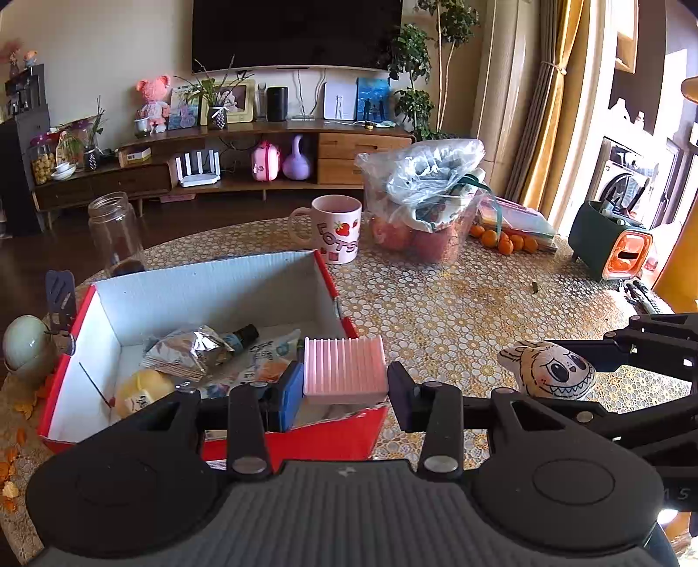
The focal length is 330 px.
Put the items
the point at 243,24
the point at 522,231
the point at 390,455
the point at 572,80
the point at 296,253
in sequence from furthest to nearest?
the point at 243,24 > the point at 572,80 > the point at 522,231 > the point at 296,253 > the point at 390,455

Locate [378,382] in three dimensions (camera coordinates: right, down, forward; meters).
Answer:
(0.013, 0.037, 0.129)

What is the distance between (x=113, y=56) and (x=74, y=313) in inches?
81.81

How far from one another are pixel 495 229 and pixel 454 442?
671mm

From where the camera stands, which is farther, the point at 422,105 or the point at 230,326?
the point at 422,105

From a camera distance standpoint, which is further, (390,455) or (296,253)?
(296,253)

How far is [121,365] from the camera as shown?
1.076ft

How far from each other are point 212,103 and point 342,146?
2.518 feet

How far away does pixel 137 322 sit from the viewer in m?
0.339

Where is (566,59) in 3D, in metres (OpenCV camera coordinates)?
(1.144, -1.194, 1.064)

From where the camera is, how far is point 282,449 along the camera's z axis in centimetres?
20.8

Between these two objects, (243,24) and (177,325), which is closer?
(177,325)

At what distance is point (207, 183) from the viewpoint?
1676mm

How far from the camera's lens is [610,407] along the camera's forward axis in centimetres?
31.4

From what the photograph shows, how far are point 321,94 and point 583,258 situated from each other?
168.3 centimetres

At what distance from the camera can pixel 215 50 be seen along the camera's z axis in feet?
4.423

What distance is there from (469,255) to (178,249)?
21.44 inches

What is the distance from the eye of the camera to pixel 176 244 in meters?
0.559

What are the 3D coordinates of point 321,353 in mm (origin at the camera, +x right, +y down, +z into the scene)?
(-10, 26, 137)

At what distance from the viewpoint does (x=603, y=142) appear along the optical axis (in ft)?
4.198

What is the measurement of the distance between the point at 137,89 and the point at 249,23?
0.784m

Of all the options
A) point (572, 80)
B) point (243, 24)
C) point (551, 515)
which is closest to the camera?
point (551, 515)

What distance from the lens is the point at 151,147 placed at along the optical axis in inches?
59.61
